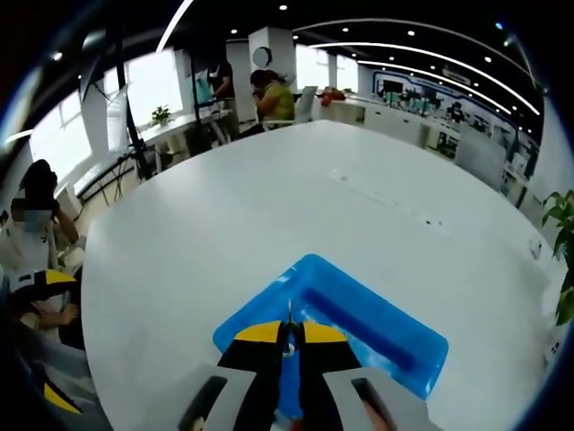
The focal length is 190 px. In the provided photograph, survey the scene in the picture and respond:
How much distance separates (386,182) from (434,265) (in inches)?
9.30

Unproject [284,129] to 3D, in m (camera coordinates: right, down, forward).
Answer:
(-0.020, -0.434, 0.746)

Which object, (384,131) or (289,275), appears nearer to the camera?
(289,275)

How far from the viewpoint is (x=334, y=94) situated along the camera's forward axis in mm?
2264

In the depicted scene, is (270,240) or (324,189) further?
(324,189)

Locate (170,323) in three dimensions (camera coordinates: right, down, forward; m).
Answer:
(-0.141, 0.112, 0.174)

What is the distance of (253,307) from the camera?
0.15 metres

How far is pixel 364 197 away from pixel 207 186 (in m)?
0.34

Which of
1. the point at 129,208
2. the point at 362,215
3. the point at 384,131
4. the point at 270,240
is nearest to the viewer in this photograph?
the point at 270,240

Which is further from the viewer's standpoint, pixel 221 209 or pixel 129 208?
pixel 129 208

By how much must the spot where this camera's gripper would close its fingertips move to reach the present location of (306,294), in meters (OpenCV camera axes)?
(0.014, 0.007, 0.069)

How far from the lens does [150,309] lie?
7.25 inches

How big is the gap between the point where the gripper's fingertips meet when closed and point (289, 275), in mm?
50

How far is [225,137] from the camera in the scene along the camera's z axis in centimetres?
200.6

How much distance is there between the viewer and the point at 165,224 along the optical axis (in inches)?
12.06

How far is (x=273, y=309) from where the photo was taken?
16.9 cm

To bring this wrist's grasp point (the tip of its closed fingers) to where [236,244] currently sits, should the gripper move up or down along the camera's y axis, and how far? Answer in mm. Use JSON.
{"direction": "up", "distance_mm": 40}

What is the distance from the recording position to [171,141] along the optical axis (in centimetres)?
237.7

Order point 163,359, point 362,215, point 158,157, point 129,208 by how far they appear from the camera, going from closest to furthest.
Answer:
point 163,359 < point 362,215 < point 129,208 < point 158,157

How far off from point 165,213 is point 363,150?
0.59 meters

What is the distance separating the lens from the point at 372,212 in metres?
0.31

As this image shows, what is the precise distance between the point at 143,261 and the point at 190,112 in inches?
170.65

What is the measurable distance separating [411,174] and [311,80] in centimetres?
547.1

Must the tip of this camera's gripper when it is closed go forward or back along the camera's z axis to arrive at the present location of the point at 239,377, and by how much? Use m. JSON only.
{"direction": "back", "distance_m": 0.075}

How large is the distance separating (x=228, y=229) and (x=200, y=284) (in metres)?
0.10

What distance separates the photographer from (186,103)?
2.97 m

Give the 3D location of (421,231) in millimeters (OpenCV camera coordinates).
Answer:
(229, 3, 273)
